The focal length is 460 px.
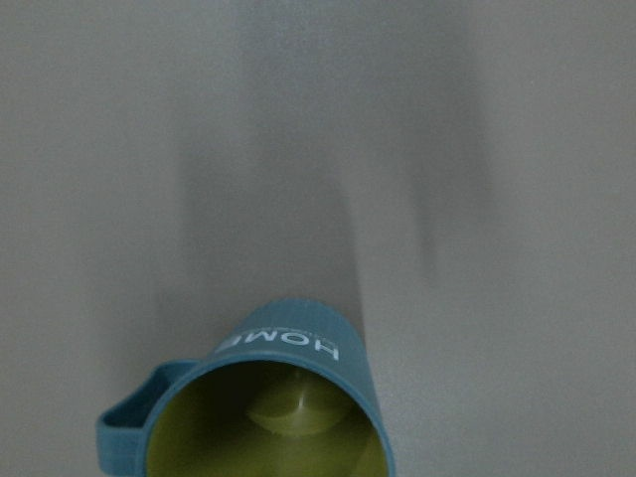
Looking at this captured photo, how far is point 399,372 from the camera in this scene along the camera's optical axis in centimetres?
24.2

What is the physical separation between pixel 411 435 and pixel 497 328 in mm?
73

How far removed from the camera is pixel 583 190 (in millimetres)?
230

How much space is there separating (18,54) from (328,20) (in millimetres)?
160

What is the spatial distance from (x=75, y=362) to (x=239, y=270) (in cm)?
10.4

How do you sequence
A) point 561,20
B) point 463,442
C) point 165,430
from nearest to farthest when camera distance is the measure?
point 165,430, point 561,20, point 463,442

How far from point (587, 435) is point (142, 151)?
0.276m

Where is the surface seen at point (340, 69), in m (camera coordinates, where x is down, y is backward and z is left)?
(-0.084, -0.230, -0.011)

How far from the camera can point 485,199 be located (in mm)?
232

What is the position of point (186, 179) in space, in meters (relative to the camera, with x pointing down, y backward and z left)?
(-0.030, -0.238, 0.069)

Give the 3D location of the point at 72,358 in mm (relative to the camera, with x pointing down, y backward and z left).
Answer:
(66, -249, 134)

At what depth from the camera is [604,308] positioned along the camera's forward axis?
0.770 feet

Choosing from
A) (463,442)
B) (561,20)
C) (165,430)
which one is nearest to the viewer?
(165,430)

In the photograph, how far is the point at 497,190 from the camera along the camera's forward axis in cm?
23.2

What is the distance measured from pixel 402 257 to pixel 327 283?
0.135 ft

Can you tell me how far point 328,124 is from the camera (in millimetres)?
232

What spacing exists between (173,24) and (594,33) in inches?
8.19

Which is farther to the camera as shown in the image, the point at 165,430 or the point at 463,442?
the point at 463,442

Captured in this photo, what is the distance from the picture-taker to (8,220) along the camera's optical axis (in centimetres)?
24.3

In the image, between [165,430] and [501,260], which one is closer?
[165,430]

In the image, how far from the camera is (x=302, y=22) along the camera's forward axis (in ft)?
0.750

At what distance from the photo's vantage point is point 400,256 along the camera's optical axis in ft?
0.776

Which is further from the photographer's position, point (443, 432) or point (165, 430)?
point (443, 432)
